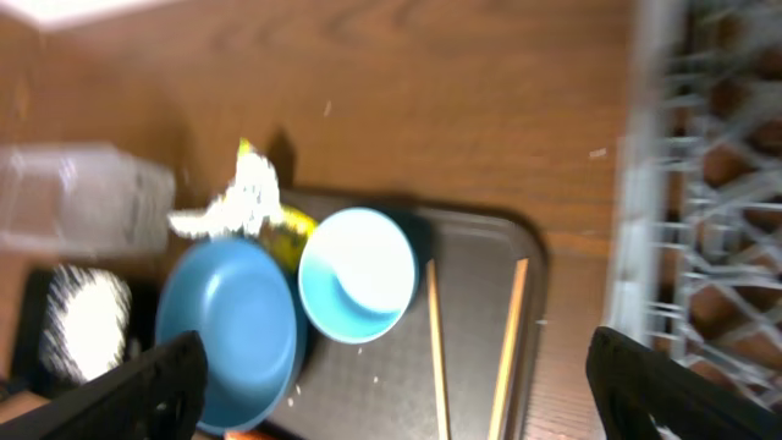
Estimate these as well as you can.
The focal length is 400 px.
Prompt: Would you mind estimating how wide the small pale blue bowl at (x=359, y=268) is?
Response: 11.6 cm

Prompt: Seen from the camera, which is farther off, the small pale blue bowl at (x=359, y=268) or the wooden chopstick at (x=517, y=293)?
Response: the small pale blue bowl

